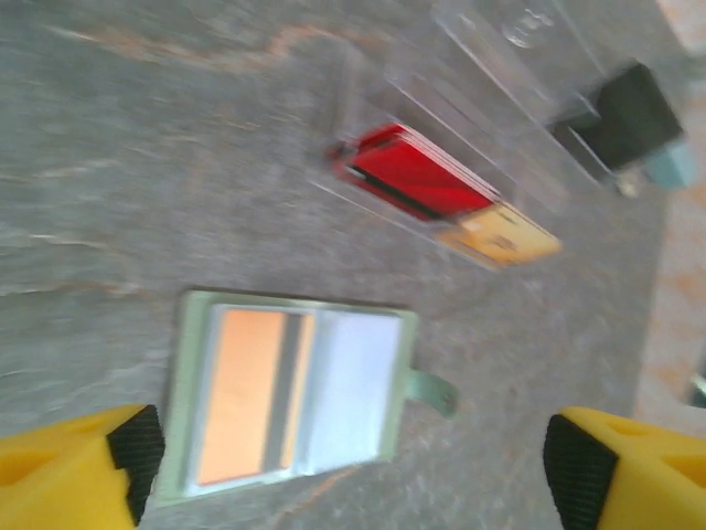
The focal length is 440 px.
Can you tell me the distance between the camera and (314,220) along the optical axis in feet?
0.809

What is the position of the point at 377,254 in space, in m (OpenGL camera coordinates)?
(0.019, 0.007, -0.280)

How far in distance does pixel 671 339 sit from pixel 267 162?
673 mm

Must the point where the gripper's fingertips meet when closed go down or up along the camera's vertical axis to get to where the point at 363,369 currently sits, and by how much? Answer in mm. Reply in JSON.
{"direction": "down", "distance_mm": 30}

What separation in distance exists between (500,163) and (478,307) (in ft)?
0.379

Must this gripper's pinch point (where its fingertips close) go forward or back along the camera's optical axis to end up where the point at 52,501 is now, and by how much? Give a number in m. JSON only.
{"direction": "back", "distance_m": 0.030}

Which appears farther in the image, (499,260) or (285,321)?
(499,260)

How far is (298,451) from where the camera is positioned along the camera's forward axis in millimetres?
246

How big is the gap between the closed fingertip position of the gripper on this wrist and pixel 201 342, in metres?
0.137

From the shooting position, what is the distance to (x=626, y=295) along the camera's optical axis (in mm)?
564

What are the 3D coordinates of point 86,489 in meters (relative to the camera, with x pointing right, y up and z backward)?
(-0.043, -0.037, -0.071)

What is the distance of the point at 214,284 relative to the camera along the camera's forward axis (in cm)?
21.4

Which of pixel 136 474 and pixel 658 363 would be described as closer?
pixel 136 474

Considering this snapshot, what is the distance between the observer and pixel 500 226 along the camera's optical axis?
0.289 m

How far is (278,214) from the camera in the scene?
232mm

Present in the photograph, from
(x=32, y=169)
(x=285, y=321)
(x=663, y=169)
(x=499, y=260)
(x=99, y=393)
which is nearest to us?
(x=32, y=169)

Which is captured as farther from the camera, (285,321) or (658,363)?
(658,363)

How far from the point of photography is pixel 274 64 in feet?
0.724

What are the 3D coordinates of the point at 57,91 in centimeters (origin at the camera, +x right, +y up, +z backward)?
(-11.2, 6.8, -16.6)

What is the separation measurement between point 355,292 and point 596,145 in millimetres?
177

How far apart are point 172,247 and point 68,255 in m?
0.041

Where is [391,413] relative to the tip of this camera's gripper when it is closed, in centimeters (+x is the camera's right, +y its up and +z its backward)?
(2.9, -6.7, -20.5)

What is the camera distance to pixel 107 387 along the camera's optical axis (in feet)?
0.617

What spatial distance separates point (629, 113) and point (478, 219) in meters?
0.103

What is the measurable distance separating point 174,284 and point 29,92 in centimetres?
9.2

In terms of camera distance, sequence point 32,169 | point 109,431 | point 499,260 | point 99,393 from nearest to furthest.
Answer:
point 109,431 → point 32,169 → point 99,393 → point 499,260

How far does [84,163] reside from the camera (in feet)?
0.571
